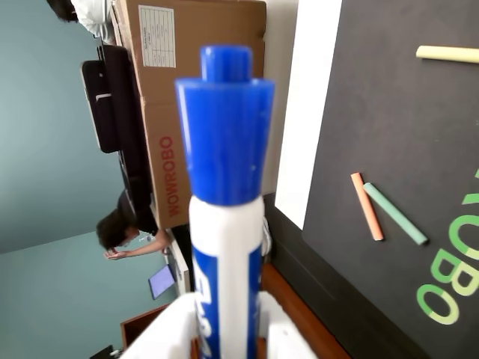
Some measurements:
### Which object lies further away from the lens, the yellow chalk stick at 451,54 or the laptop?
The laptop.

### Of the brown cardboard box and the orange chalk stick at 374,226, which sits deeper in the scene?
The brown cardboard box.

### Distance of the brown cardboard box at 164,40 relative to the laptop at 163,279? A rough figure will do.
~72 inches.

